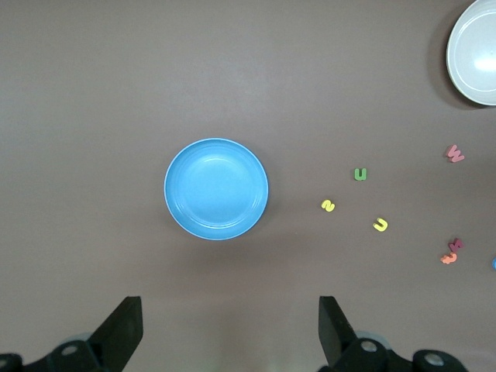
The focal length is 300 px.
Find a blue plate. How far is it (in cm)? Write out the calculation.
Pixel: (215, 189)
Edge pixels: (163, 189), (268, 189)
Apparent size = 268 − 163 = 105 px
Actual size ≈ 20.0 cm
Depth = focal length × actual size / apparent size = 300 × 20.0 / 105 = 57.1 cm
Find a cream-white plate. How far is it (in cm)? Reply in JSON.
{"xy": [474, 53], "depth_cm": 55.8}
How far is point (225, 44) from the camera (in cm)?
55.2
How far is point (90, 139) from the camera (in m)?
0.576
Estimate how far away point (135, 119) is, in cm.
57.1
